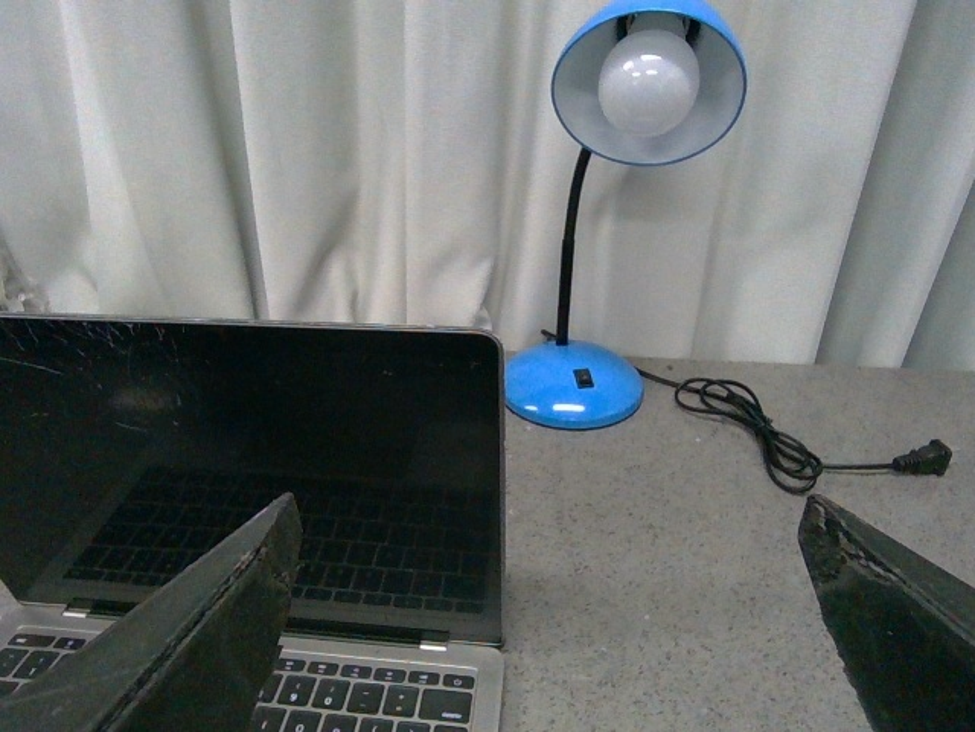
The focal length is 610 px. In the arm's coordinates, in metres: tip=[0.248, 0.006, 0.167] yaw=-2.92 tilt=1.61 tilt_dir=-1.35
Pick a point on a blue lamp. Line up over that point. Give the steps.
Blue lamp: at (648, 80)
Going straight down, the gripper lands: below the image
Error right in the image ≈ 0.086 m
Error up in the image ≈ 0.314 m
Image right, in the arm's axes = (cos(yaw), sin(yaw)) = (cos(-2.92), sin(-2.92)) = (-0.976, -0.220)
Image up, in the arm's axes = (-sin(yaw), cos(yaw)) = (0.220, -0.976)
Move = error right * image right + error up * image up = 0.086 * (-0.976, -0.220) + 0.314 * (0.220, -0.976) = (-0.015, -0.325) m
Target = tip + move = (0.248, 0.006) + (-0.015, -0.325) = (0.233, -0.319) m
Length of the move = sqrt((-0.015)^2 + (-0.325)^2) = 0.325 m
Lined up before the move (within 0.02 m)? 0.325 >= 0.02, so no
